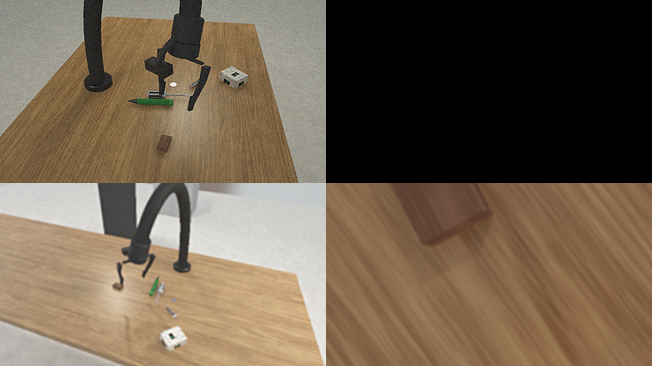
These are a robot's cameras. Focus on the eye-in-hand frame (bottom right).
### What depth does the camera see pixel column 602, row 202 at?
0.17m

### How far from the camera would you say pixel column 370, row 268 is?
0.18m

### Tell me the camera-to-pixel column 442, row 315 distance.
0.18m

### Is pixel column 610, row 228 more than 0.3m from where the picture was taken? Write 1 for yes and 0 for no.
0

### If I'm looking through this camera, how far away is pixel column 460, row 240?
0.18m

